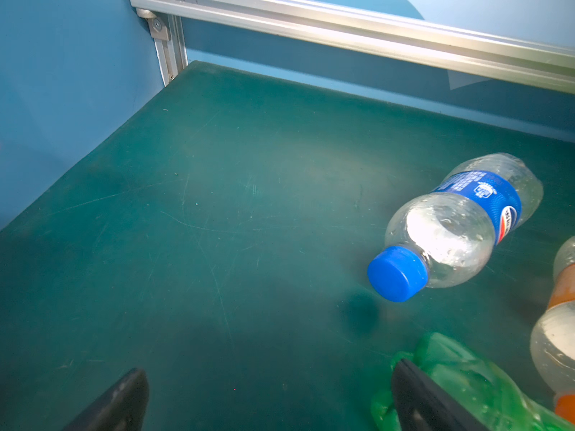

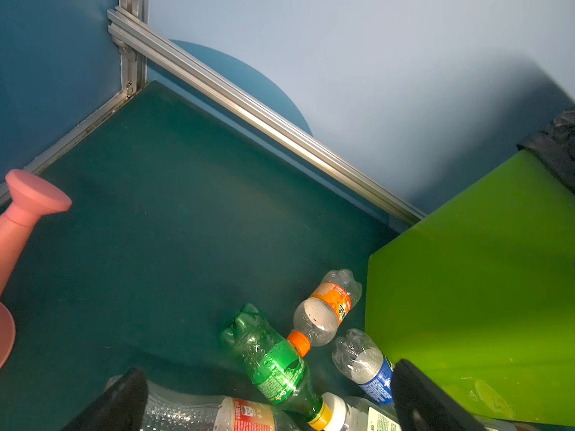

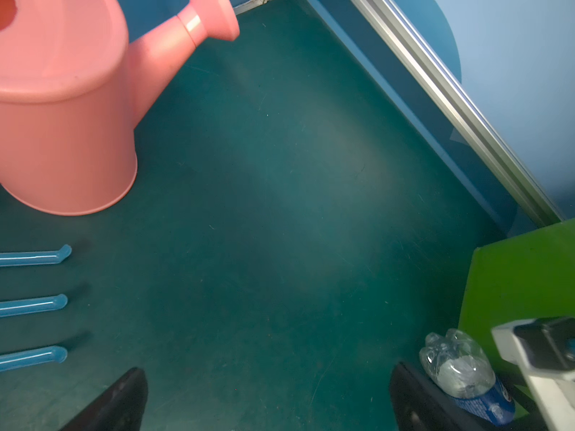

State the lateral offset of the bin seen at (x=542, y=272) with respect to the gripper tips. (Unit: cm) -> 36.8 right
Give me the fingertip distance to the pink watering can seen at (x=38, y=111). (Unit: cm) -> 14.0
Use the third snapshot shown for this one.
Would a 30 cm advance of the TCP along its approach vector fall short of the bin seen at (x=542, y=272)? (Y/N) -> N
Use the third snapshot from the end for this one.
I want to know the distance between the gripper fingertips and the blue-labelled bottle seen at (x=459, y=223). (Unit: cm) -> 14.9
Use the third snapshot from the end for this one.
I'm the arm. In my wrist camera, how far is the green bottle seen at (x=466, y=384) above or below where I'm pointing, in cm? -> 1.5 down
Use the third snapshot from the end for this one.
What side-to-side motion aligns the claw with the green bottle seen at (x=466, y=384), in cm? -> 9.0 right
